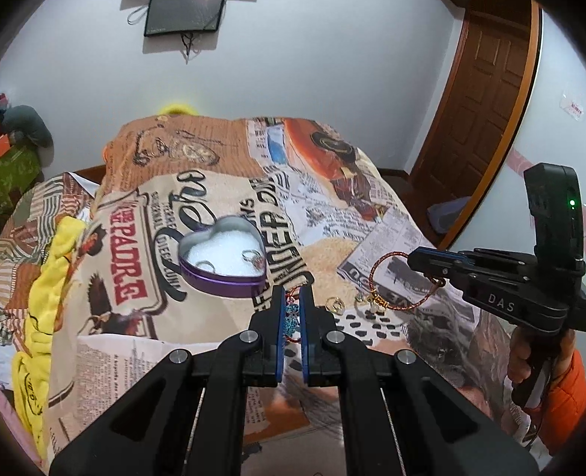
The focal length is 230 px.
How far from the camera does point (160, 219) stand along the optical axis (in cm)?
26.5

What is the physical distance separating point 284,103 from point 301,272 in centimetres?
135.0

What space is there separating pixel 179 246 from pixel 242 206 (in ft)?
0.403

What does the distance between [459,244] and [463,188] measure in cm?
75.0

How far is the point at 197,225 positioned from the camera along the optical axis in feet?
0.939

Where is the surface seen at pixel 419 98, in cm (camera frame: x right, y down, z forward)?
(112.8, -123.7, 152.4)

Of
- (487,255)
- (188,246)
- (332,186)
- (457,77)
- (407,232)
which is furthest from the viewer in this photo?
(457,77)

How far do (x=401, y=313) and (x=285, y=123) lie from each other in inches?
26.80

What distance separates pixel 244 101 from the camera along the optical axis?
1165 mm

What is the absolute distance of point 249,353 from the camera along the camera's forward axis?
0.241ft

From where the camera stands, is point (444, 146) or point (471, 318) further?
point (444, 146)

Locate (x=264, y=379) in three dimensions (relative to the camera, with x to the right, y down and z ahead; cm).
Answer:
(-1.0, 4.8, 6.6)

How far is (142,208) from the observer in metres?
0.266

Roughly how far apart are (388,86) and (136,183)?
1.801 metres

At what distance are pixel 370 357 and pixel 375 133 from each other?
1.963m

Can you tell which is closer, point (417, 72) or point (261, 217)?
point (261, 217)

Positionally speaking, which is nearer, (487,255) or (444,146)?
(487,255)

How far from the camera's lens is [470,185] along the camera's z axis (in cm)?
141.7

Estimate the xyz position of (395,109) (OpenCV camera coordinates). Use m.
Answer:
(0.860, -1.069, 1.552)

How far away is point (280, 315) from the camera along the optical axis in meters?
0.095

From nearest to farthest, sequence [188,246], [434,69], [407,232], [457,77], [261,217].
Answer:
[188,246]
[261,217]
[407,232]
[457,77]
[434,69]

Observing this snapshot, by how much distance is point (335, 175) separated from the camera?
61.6 cm

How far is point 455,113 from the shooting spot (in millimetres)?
1389
